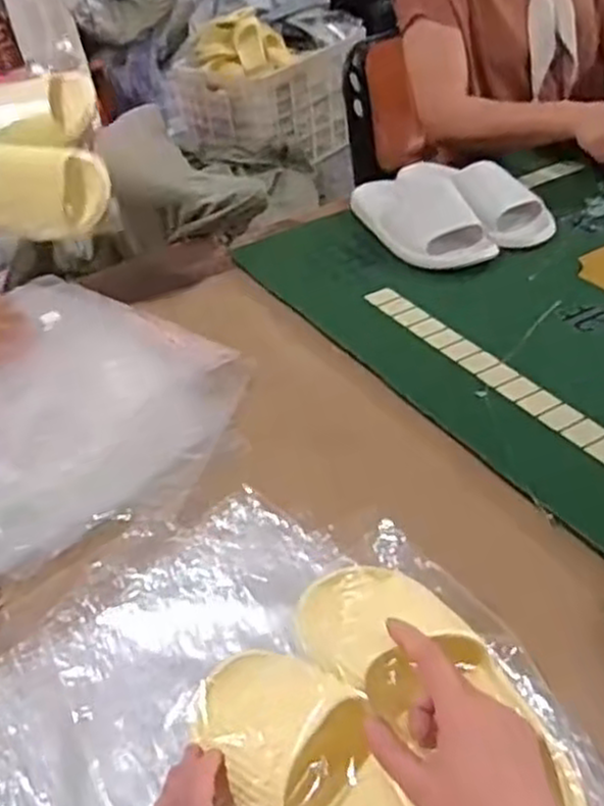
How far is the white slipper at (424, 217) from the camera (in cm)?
109.9
